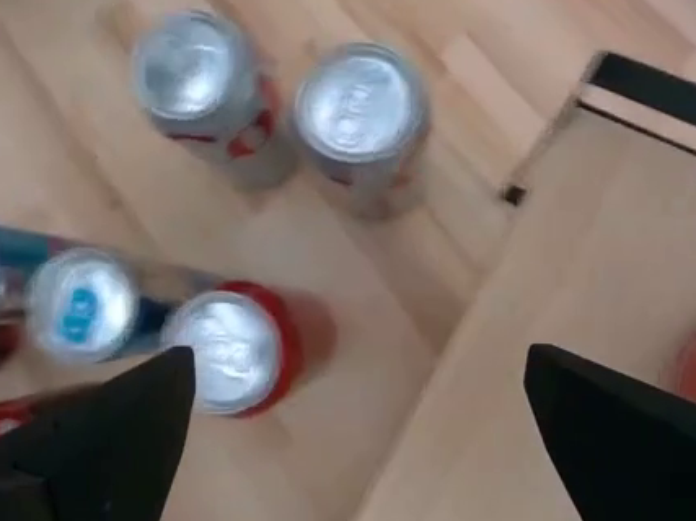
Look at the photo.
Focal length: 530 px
(1) What's the camera's distance to pixel (17, 433)? In inches, please.
Solution: around 2.5 inches
(2) Give me the depth of pixel (35, 8). In inches, please.
Solution: around 15.8 inches
(3) How far apart, point to point, are pixel (17, 433) and pixel (628, 98)? In inches, please.
Solution: around 6.8 inches
(4) Where along the depth axis is pixel (621, 238), counting from the camera? In inches, please.
Solution: around 7.4 inches
(5) depth from camera for pixel (628, 98)
In inches, please.
Solution: around 6.4 inches
